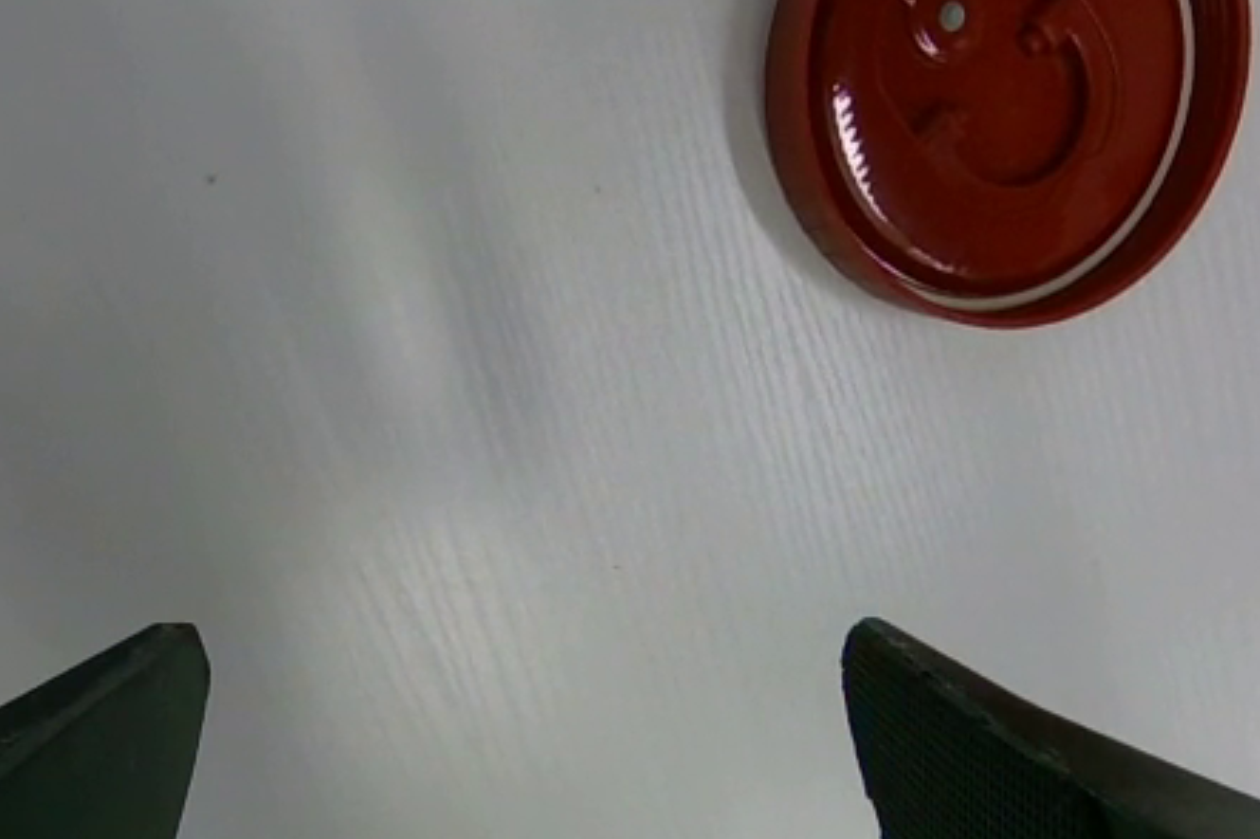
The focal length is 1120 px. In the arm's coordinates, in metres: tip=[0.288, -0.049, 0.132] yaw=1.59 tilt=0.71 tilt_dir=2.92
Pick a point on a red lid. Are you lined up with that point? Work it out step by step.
Red lid: pixel (1008, 72)
Spot straight below the gripper: (423, 503)
Offset right in the image: about 0.143 m
Offset up in the image: about 0.100 m
Image right, in the arm's axes = (cos(yaw), sin(yaw)) = (cos(1.59), sin(1.59)) = (-0.019, 1.000)
Image up, in the arm's axes = (-sin(yaw), cos(yaw)) = (-1.000, -0.019)
Move = offset right * image right + offset up * image up = 0.143 * (-0.019, 1.000) + 0.100 * (-1.000, -0.019) = (-0.103, 0.141) m
New position = tip + move = (0.288, -0.049) + (-0.103, 0.141) = (0.185, 0.092) m
Distance to move = sqrt((-0.103)^2 + 0.141^2) = 0.175 m
Lined up (within 0.02 m)? 0.175 >= 0.02, so no
